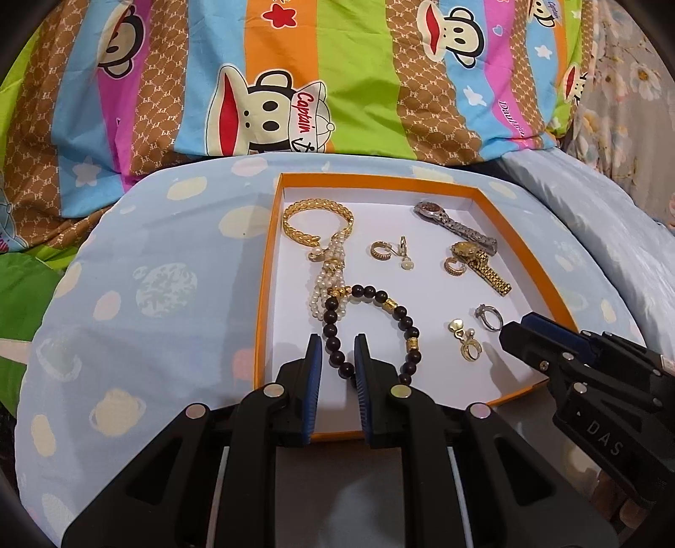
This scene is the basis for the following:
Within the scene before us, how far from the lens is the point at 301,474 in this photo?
9.4cm

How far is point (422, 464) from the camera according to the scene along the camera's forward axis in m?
0.049

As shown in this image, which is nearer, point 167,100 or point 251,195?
point 251,195

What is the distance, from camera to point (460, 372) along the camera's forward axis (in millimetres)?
135

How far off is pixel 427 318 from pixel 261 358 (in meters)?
0.106

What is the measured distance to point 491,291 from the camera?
0.602ft

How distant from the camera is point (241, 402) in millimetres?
72

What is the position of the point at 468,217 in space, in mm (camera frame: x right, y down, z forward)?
(141, -61, 251)

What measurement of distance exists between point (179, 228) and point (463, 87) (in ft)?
1.969

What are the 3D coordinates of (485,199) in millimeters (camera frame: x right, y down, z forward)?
(155, -78, 232)

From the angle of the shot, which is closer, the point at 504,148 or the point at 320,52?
the point at 320,52

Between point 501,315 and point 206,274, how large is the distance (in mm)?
220

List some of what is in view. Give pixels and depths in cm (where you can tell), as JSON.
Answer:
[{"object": "gold watch", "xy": [481, 266], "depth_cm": 19.6}, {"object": "pale blue spotted cushion", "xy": [148, 304], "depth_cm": 14.7}, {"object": "striped cartoon-monkey blanket", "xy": [338, 76], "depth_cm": 35.5}, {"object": "gold chain bracelet", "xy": [317, 224]}, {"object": "silver watch", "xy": [452, 225], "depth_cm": 23.0}, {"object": "orange-rimmed tray", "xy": [270, 270], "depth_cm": 15.7}]

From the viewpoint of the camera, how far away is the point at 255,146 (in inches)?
14.15

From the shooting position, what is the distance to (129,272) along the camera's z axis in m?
0.164

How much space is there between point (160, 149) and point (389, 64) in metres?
0.434

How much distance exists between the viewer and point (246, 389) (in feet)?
0.395

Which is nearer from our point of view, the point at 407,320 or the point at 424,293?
the point at 407,320
